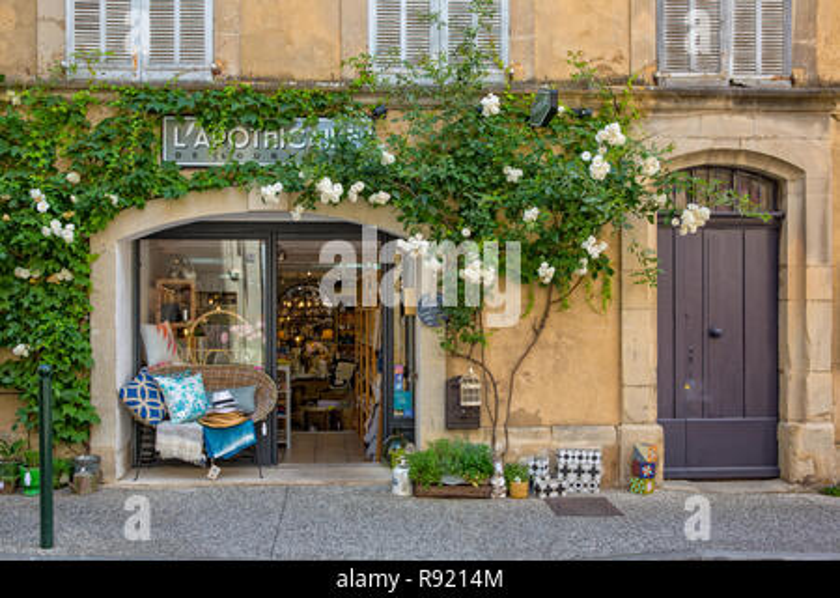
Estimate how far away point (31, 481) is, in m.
5.852
